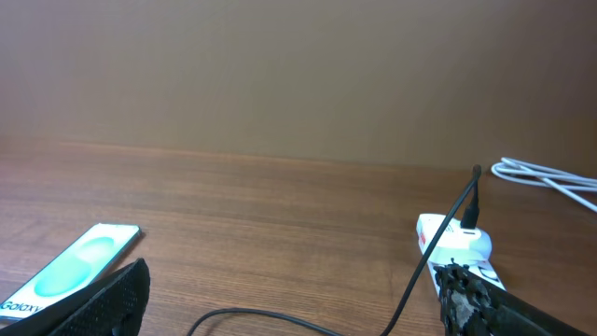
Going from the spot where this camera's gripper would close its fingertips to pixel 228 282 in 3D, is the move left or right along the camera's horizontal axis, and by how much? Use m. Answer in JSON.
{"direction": "left", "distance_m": 0.074}

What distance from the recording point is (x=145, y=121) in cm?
65.7

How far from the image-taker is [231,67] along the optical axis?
58.3 cm

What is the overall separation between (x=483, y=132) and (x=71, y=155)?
0.832 m

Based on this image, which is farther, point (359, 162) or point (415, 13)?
point (359, 162)

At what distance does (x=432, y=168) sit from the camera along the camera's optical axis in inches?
24.11

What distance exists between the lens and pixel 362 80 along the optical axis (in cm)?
56.2

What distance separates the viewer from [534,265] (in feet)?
1.212

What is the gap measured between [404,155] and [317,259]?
34.1 centimetres

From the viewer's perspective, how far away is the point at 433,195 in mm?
516

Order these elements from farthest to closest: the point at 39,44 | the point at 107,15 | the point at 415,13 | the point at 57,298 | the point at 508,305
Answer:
the point at 39,44 → the point at 107,15 → the point at 415,13 → the point at 57,298 → the point at 508,305

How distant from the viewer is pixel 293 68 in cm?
56.9

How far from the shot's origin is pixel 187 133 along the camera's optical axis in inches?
25.82

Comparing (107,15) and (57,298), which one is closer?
(57,298)

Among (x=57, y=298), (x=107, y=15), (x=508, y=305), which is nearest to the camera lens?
(x=508, y=305)

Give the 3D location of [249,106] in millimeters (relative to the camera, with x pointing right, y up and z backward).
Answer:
(-93, 122, -612)

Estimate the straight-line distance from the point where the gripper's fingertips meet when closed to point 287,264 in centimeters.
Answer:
27.7

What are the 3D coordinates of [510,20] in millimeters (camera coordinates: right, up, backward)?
(351, 240, -489)

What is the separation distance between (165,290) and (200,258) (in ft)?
0.181

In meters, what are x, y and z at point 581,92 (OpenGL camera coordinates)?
(0.496, 0.129, -0.520)

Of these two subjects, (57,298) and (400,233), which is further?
(400,233)

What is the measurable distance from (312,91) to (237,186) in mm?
229

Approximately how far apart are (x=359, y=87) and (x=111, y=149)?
0.548 metres

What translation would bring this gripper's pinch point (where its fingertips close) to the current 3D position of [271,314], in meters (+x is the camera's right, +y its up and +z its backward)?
(-0.023, -0.110, -0.203)

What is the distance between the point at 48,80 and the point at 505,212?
917mm

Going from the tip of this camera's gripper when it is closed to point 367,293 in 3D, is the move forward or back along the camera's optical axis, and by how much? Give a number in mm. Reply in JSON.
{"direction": "forward", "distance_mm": 229}

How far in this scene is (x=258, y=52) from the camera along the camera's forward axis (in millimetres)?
564
